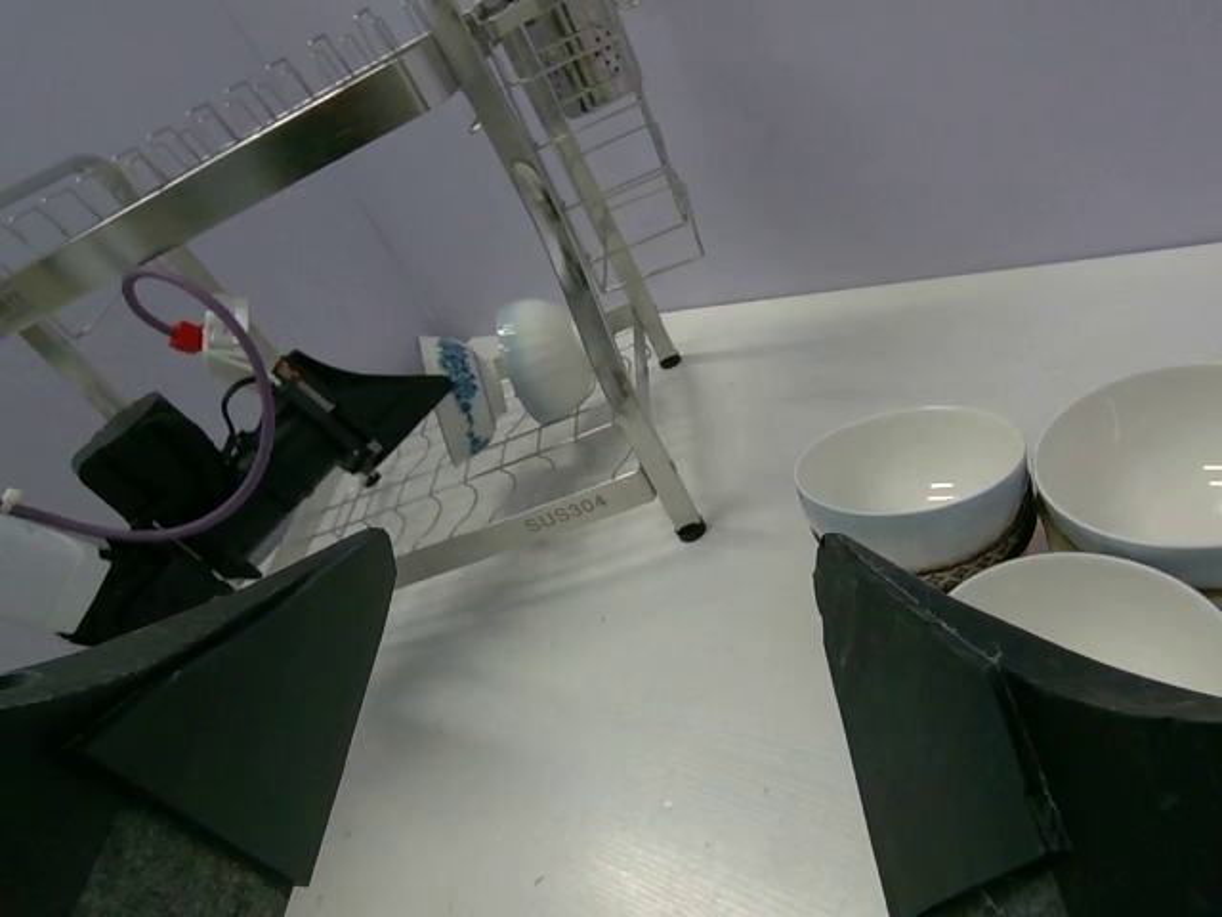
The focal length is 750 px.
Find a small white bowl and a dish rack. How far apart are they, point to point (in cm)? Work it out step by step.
Small white bowl: at (927, 486), depth ~ 42.0 cm
Dish rack: at (545, 71), depth ~ 56.0 cm
Offset in the image plane ~ 38.2 cm
Depth offset = 56.0 - 42.0 = 14.0 cm
Total distance = sqrt(offset in the image plane**2 + depth offset**2) = sqrt(38.2**2 + 14.0**2) = 40.7 cm
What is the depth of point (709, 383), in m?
0.727
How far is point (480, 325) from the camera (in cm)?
107.4
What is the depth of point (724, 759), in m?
0.426
